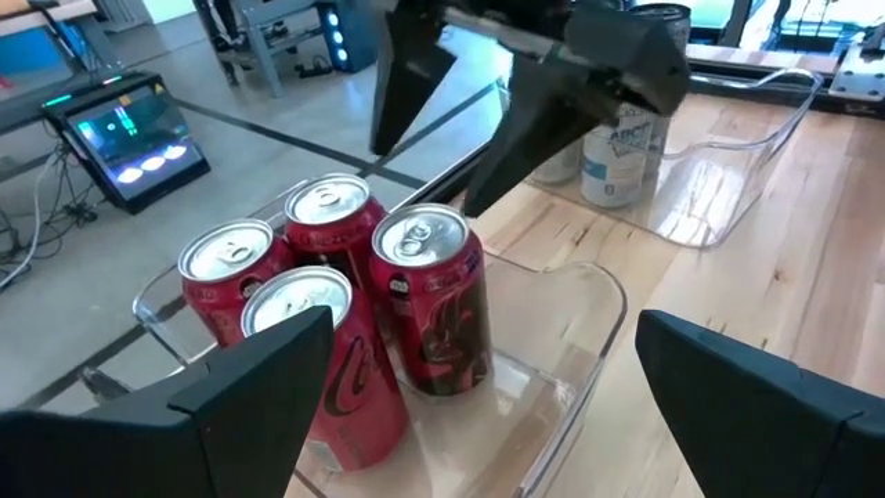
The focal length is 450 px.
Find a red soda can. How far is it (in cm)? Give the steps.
Location: (238, 255)
Edges: (193, 308), (282, 240)
Size in the image = sqrt((282 - 193)**2 + (308 - 240)**2) = 112 px
Actual size ~ 6.1 cm
Depth = focal length * actual size / size in the image = 450 * 6.1 / 112 = 24.5 cm
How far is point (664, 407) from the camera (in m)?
0.096
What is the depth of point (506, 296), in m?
0.375
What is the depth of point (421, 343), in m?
0.262
